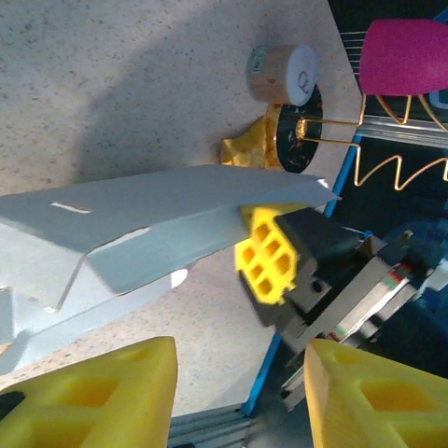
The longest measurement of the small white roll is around 9.9 cm.
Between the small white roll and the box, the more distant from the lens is the small white roll.
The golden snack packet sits 46.6 cm from the camera.
